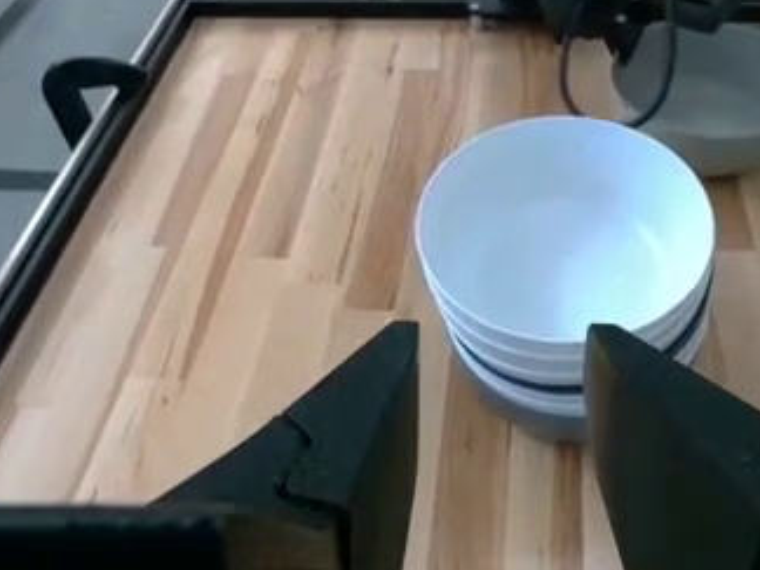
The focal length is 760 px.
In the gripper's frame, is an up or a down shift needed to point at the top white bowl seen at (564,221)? The gripper should go down.
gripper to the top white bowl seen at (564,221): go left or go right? Right, that's it.
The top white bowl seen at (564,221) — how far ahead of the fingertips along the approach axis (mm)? Around 315 mm forward.
